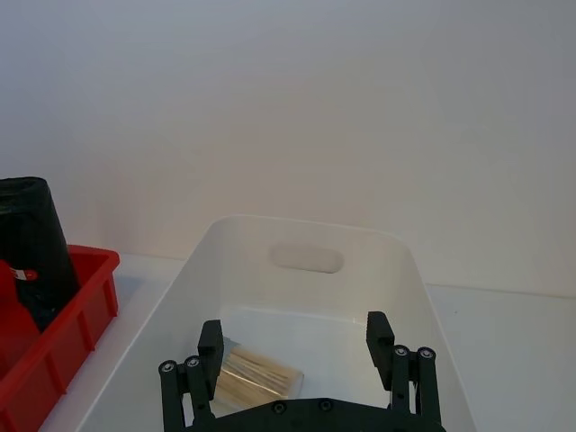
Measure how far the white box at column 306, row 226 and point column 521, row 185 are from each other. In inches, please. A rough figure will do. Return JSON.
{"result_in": 10}

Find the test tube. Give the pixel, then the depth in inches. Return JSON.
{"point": null, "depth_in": null}

